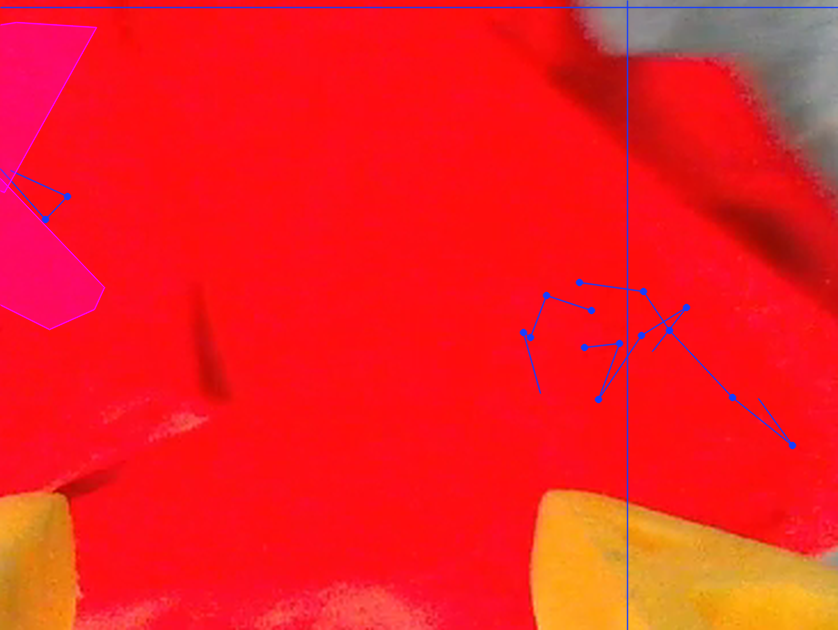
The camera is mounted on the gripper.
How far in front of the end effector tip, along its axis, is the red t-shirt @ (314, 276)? 4.2 inches.
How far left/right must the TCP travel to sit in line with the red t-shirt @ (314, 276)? 0.1 inches right.
